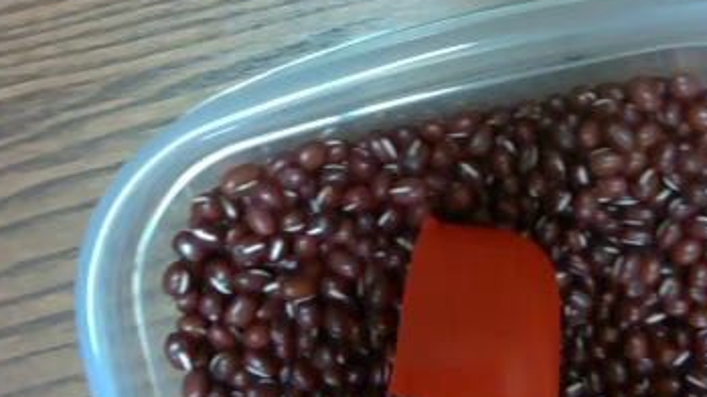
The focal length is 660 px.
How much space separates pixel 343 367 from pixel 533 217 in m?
0.06

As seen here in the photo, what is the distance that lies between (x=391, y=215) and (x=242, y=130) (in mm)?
41

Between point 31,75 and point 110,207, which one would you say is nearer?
point 110,207

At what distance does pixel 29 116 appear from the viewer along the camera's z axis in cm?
19.9

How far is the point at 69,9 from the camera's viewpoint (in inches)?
7.70

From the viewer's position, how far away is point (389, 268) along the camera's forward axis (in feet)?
0.48

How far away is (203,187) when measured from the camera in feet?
0.46

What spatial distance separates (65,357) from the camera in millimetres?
203

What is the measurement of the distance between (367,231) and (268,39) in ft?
0.24

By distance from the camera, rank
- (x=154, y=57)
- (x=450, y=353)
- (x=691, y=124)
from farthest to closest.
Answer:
1. (x=154, y=57)
2. (x=691, y=124)
3. (x=450, y=353)

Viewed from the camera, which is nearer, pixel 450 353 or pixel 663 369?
pixel 450 353

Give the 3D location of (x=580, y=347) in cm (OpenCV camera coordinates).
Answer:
(5.5, 3.6, 15.6)

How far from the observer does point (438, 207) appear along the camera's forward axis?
0.489 ft

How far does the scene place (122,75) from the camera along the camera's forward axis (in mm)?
195

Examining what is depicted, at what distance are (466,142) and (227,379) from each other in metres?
0.07

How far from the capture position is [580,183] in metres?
0.15

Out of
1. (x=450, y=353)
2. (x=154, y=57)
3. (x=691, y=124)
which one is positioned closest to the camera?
(x=450, y=353)

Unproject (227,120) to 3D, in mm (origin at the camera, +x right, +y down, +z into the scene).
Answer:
(-22, -14, 119)

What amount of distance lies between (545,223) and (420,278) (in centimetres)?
4.1

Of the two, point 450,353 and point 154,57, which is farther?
point 154,57

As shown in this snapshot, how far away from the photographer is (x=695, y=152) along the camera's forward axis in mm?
143

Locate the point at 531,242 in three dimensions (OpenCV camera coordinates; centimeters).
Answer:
(3.9, 1.0, 14.3)

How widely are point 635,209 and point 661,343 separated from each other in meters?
0.03
